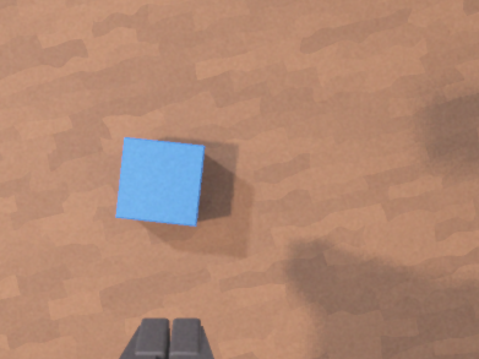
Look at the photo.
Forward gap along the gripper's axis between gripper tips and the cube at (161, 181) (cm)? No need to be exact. Around 10 cm to go.
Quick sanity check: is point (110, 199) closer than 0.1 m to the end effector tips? No.
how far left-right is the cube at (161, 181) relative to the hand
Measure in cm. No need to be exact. 1 cm to the left, approximately.
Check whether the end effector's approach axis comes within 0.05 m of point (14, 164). No.
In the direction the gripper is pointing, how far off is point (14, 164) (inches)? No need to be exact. 5 in along the approach axis.
